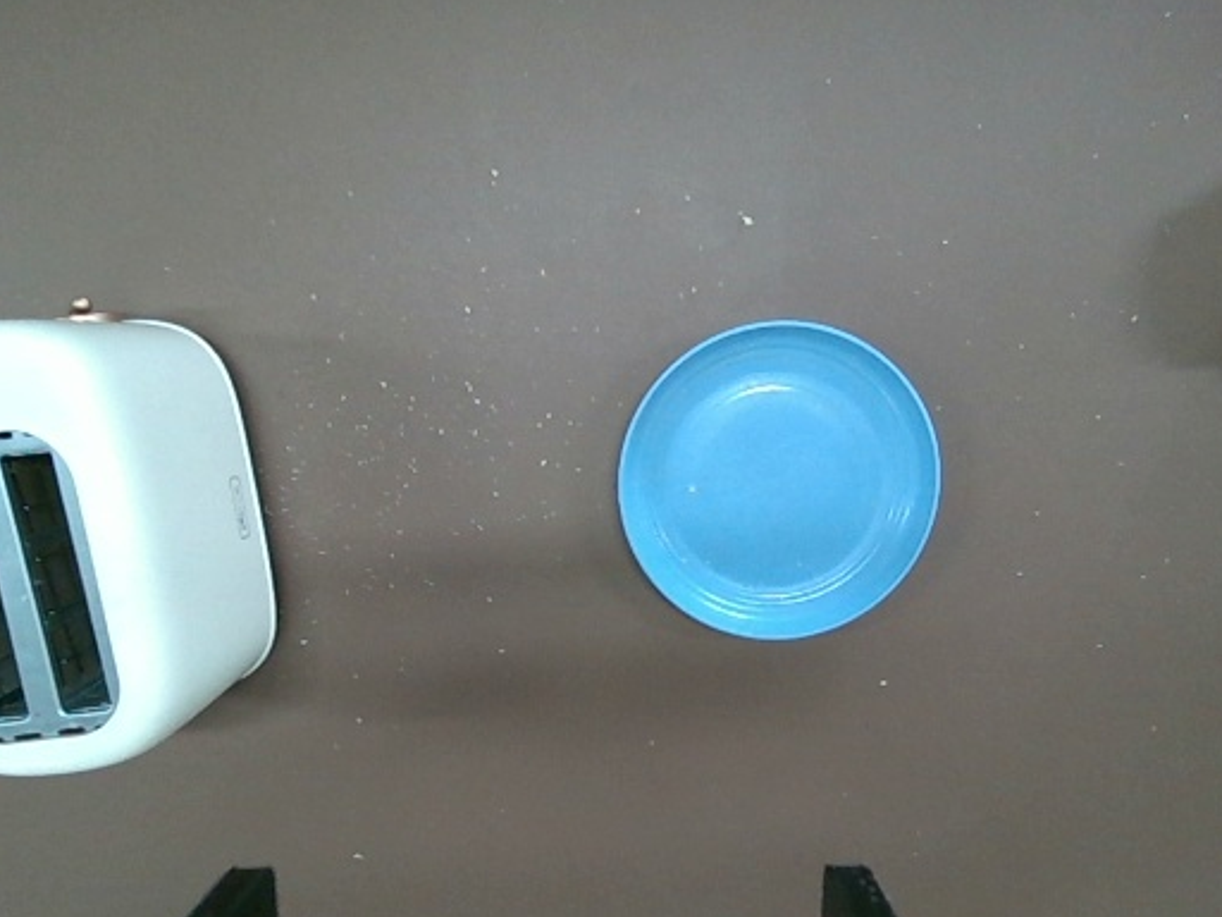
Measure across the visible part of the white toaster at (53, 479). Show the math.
Physical size ≈ 21.4 cm
Edge pixels: (17, 321), (119, 760)
Size in the image = √((119 - 17)² + (760 - 321)²) = 451 px
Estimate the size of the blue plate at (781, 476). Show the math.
Physical size ≈ 19.5 cm
Edge pixels: (637, 551), (923, 408)
Size in the image = √((923 - 637)² + (551 - 408)²) = 320 px
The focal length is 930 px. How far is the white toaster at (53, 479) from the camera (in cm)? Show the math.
Distance from the camera = focal length × physical size / size in the image = 930 × 21.4 / 451 = 44.1 cm
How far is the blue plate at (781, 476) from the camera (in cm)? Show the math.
Distance from the camera = focal length × physical size / size in the image = 930 × 19.5 / 320 = 56.7 cm
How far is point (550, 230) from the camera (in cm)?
56.2
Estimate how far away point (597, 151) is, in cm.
55.3
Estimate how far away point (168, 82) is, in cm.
54.3
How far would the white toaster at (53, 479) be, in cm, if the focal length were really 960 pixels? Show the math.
Distance from the camera = focal length × physical size / size in the image = 960 × 21.4 / 451 = 45.6 cm
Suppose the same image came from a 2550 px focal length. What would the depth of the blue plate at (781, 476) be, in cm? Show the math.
Distance from the camera = focal length × physical size / size in the image = 2550 × 19.5 / 320 = 155.4 cm
